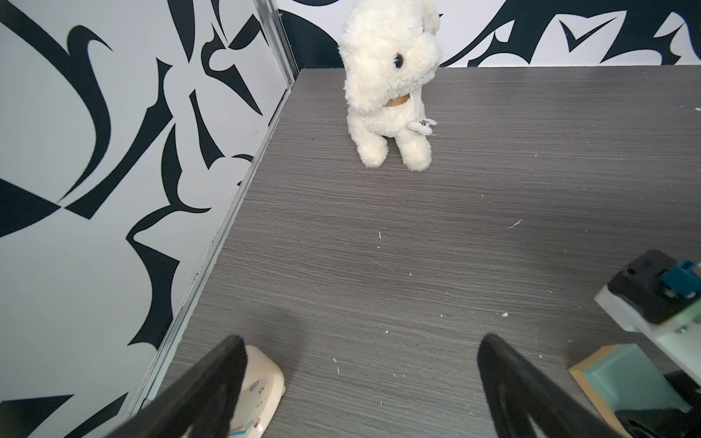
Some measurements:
The distance between the camera and the plush dog @ (387, 76) comes out to 266mm.
Measured from the camera, the farther of the spot at (288, 91) and the spot at (581, 54) is the spot at (288, 91).
Between the spot at (452, 168) and the spot at (357, 34), the more distant from the lens is the spot at (452, 168).
